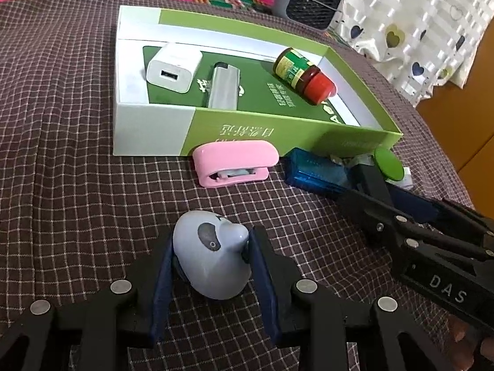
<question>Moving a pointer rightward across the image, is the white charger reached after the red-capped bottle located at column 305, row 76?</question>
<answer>No</answer>
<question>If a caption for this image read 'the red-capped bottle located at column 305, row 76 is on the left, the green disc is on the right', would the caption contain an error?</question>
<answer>No</answer>
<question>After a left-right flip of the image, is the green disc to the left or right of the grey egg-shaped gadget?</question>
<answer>Left</answer>
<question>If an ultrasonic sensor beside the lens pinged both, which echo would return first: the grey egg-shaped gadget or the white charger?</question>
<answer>The grey egg-shaped gadget</answer>
